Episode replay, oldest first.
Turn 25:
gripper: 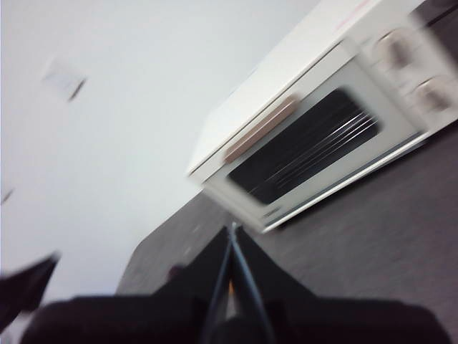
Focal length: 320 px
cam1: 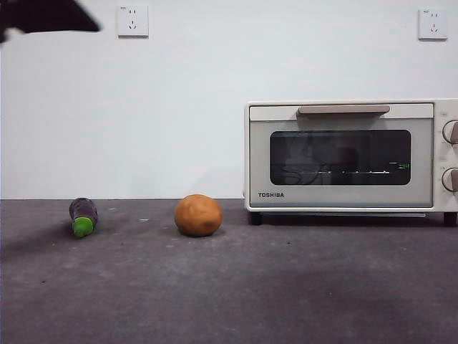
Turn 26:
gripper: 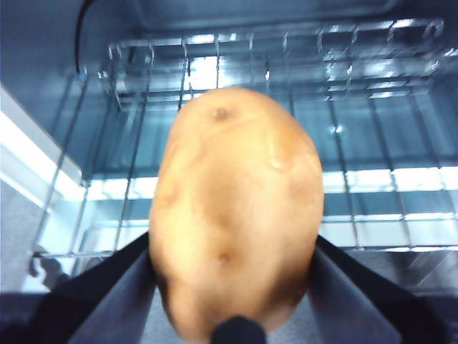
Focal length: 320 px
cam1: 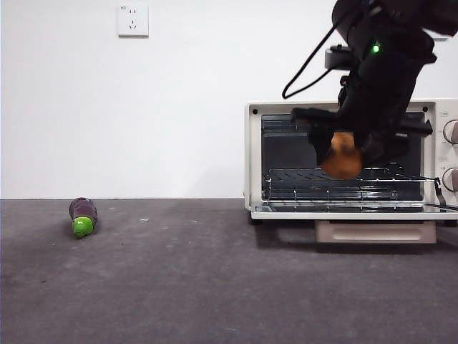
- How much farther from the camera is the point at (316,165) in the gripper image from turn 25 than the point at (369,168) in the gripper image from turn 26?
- 24.9 centimetres.
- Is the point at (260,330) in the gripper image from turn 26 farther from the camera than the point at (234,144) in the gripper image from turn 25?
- No.
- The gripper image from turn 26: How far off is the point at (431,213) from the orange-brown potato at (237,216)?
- 16.3 centimetres.
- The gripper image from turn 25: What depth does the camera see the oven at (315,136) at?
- 43.6 centimetres.
